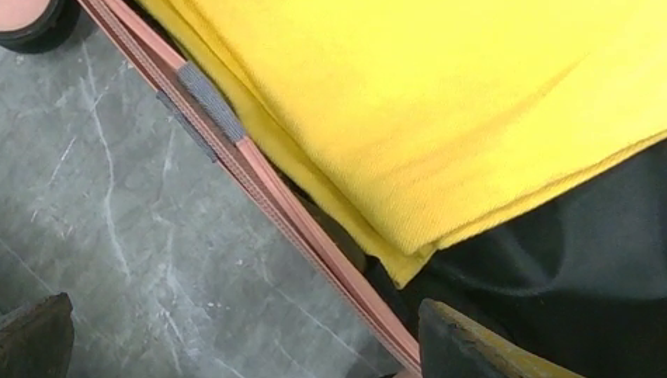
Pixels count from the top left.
please estimate depth for the yellow cloth seen at column 459, row 38
Give it in centimetres. 27.0
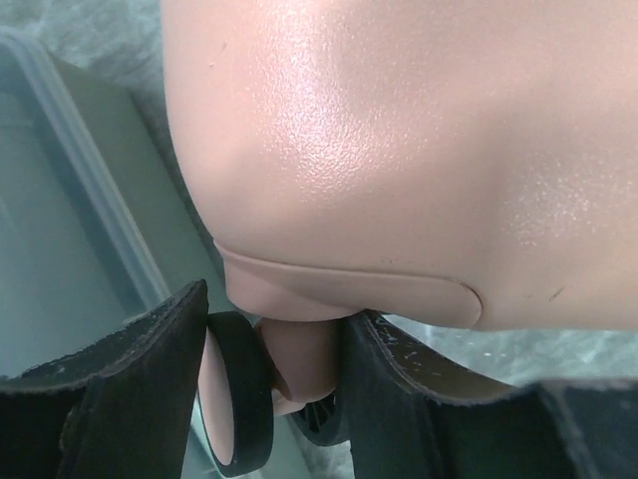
please estimate depth for the black-rimmed caster wheel seen at column 236, row 394
Give it in centimetres. 12.8
